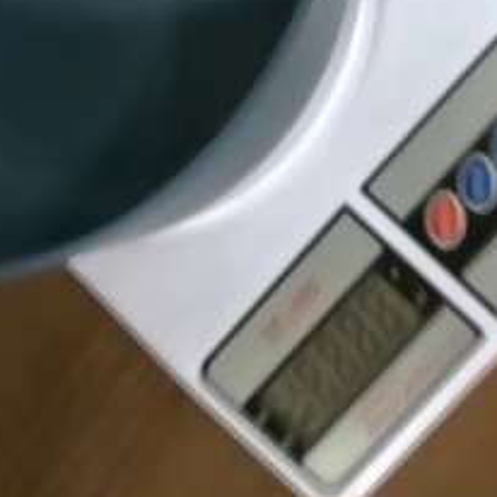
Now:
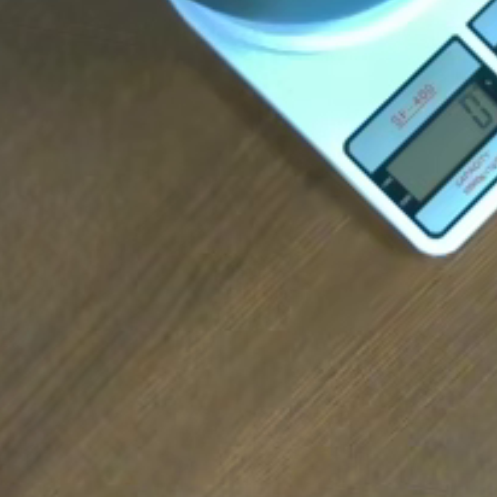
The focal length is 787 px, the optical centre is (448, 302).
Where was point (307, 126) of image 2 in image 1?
[156, 341]
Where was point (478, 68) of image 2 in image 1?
[380, 253]
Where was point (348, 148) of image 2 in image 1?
[208, 371]
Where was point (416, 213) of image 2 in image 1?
[304, 457]
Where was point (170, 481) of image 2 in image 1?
out of view
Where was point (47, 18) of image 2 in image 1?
out of view
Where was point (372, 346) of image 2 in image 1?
out of view
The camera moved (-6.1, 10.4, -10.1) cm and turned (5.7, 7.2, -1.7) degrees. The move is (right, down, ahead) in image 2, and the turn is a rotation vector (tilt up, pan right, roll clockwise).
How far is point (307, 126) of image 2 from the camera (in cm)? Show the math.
Same point in image 1: (156, 341)
Lens distortion: small
Corrected for the turn = (156, 341) rotated by (-5.7, -7.2, 1.7) degrees = (31, 414)
Disparity in y = 414 − 126 = 288 px
Pixels from centre = 414 − 302 = 112 px
Depth = (focal length × move down − pixels from centre × move ahead) / disparity = (787 × 10.4 − 112 × (-10.1)) / 288 = (8184.8 − (-1131.2)) / 288 = 9316 / 288 = 32.3 cm
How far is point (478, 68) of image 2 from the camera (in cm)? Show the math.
Same point in image 1: (380, 253)
Lens distortion: small
Corrected for the turn = (380, 253) rotated by (-5.7, -7.2, 1.7) degrees = (279, 328)
Disparity in y = 328 − 68 = 260 px
Pixels from centre = 328 − 302 = 26 px
Depth = (focal length × move down − pixels from centre × move ahead) / disparity = (787 × 10.4 − 26 × (-10.1)) / 260 = (8184.8 − (-262.6)) / 260 = 8447.4 / 260 = 32.5 cm
